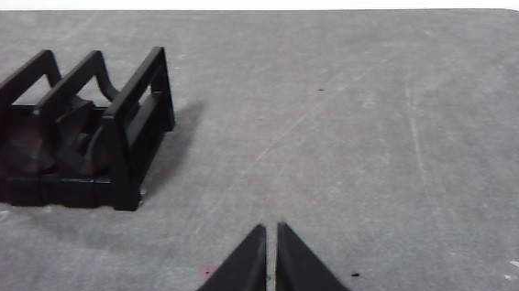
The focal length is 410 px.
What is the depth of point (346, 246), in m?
0.268
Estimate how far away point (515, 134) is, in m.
0.377
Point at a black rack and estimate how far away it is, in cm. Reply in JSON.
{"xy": [67, 151], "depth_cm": 28.8}
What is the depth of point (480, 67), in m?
0.495
